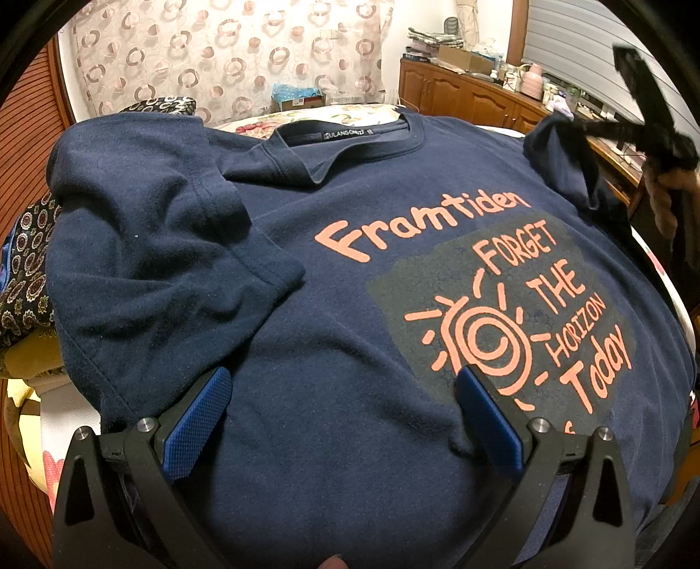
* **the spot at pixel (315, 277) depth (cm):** 14.0
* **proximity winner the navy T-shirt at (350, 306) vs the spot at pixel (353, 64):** navy T-shirt at (350, 306)
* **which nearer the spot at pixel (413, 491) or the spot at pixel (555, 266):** spot at pixel (413, 491)
